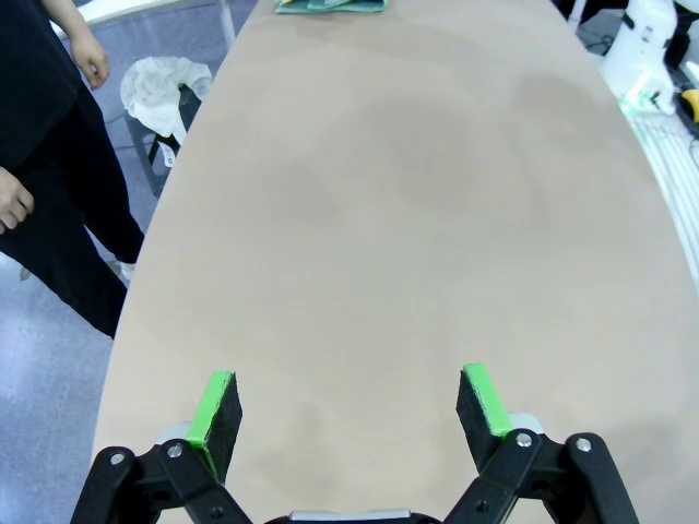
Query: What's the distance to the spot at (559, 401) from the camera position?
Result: About 11.1 in.
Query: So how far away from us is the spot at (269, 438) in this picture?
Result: About 11.0 in.
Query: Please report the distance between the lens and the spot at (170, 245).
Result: About 14.4 in.
